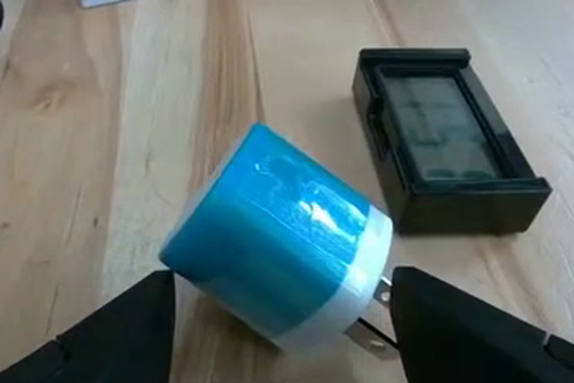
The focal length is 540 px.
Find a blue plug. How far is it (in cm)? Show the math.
Position in the image: (277, 258)
Opposite edges: (255, 332), (357, 192)
Span in pixels = sqrt((357 - 255)**2 + (332 - 192)**2) = 173 px
Physical span ~ 3.2 cm
Distance = focal length * physical span / span in pixels = 540 * 3.2 / 173 = 10.0 cm
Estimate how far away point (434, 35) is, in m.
0.201
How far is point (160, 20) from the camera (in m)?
0.203
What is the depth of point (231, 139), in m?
0.159
